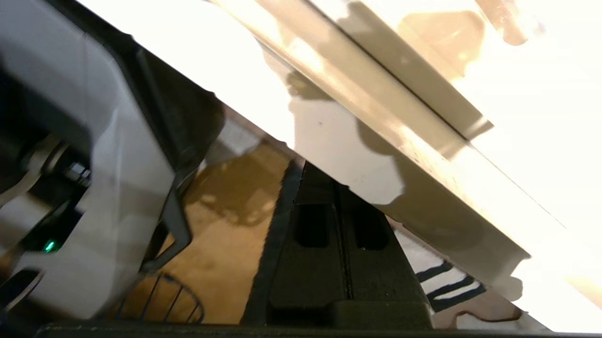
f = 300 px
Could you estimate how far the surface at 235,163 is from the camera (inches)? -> 24.0 inches
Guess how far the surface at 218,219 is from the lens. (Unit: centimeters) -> 71.6 centimeters
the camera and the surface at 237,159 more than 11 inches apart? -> yes
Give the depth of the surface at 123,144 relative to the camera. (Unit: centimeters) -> 30.3 centimeters
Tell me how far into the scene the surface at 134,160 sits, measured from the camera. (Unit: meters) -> 0.319 meters
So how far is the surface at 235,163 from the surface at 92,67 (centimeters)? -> 36.5 centimeters
